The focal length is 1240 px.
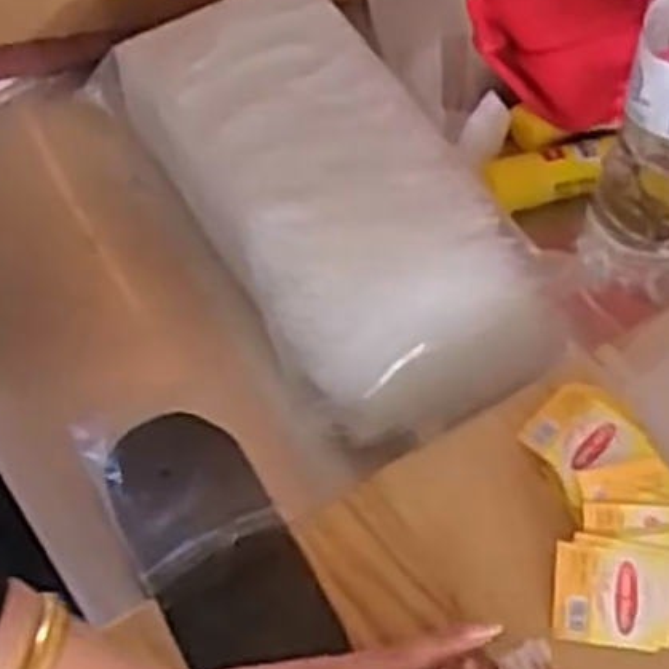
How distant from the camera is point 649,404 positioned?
22.17 inches

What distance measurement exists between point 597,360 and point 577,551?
99 millimetres

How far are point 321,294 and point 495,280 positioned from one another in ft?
0.283

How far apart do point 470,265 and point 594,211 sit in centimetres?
13.1

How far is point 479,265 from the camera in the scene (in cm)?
61.0

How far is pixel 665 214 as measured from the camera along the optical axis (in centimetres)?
65.8

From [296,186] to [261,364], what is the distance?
0.461ft

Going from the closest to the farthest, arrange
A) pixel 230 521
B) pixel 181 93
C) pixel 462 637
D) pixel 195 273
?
pixel 462 637
pixel 230 521
pixel 181 93
pixel 195 273

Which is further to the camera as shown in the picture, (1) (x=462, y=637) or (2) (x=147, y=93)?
(2) (x=147, y=93)

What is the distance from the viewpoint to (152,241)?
0.731 metres

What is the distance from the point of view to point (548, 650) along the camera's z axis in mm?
517

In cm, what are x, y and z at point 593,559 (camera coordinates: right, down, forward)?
(10.9, 9.4, 53.4)

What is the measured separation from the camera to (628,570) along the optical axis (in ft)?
1.747

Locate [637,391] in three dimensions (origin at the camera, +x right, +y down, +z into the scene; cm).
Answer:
(13.7, 2.5, 56.8)

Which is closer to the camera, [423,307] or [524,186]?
[423,307]

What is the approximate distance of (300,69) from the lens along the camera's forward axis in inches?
25.94

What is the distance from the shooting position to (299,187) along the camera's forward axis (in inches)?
24.65

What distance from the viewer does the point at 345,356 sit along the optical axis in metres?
0.591

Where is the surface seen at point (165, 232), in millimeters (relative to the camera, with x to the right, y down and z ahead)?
(-99, -60, 727)

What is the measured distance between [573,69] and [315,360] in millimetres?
219

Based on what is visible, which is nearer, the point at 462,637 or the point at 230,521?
the point at 462,637

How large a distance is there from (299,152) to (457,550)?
21.6cm

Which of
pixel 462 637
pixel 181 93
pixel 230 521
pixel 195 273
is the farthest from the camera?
pixel 195 273
